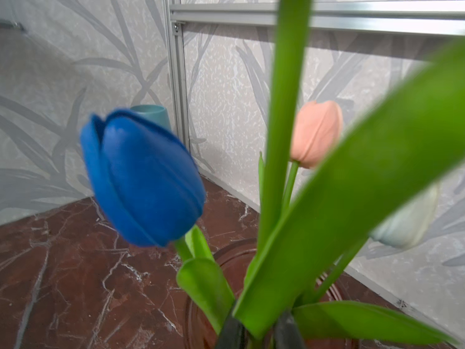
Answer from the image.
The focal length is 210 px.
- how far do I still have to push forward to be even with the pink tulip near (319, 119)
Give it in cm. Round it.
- 7 cm
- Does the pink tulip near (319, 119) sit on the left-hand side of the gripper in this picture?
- No
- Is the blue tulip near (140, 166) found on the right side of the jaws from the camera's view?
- No
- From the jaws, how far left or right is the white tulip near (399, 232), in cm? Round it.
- Right: 7 cm
